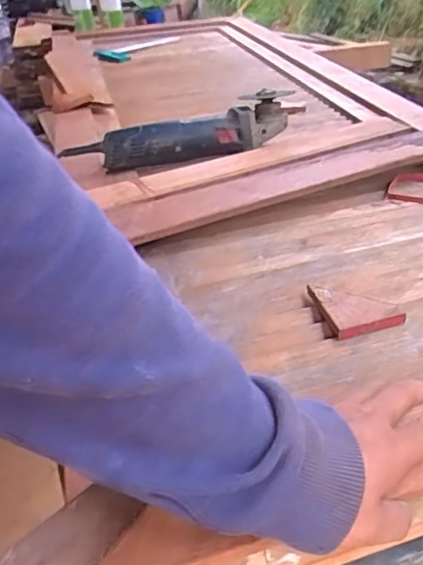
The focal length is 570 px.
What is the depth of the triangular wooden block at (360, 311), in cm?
51.6
